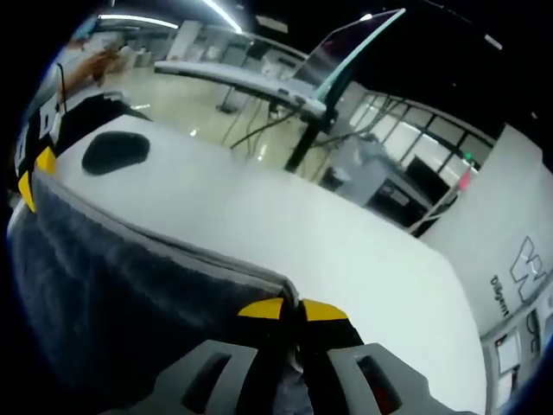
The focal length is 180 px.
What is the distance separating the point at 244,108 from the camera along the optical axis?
2916 millimetres

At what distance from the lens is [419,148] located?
2.848 meters

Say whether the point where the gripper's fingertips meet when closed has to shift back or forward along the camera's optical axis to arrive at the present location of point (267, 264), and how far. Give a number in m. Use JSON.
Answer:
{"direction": "forward", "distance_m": 0.035}

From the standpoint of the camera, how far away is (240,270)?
0.118m

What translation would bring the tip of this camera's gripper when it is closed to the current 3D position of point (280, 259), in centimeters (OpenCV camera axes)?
(-1.9, -1.2, 4.7)

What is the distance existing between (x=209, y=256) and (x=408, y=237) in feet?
1.618

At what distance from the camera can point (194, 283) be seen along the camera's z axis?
105 millimetres

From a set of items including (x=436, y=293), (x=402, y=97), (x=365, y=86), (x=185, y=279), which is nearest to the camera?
(x=185, y=279)

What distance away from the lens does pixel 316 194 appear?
0.313 metres

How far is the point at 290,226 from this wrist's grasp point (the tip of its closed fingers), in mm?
100

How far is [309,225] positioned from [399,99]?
501.4 cm

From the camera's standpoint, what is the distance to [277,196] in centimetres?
24.8

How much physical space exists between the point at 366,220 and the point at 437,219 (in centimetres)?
233.6

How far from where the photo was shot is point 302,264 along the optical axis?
184 millimetres

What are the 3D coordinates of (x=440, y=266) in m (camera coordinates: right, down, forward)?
(0.509, 0.173, 0.442)

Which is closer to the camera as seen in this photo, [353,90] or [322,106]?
[322,106]

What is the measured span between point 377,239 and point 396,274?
7.7 centimetres

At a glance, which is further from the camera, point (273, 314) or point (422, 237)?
point (422, 237)

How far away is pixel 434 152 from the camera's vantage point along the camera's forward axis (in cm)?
252.5

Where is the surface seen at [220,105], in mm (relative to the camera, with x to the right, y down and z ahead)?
(-1273, -2066, 2814)

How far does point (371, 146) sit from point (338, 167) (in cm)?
49.6

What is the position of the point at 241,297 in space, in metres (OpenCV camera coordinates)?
(-0.032, 0.056, 0.112)

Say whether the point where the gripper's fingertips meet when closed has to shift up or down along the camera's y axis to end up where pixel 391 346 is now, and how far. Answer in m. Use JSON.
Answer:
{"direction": "down", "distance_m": 0.100}

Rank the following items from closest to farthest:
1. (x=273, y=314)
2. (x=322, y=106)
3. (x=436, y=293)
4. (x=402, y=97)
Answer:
(x=273, y=314)
(x=322, y=106)
(x=436, y=293)
(x=402, y=97)

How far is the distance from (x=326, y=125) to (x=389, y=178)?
1534 millimetres

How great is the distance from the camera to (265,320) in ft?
0.250

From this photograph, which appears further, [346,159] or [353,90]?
[353,90]
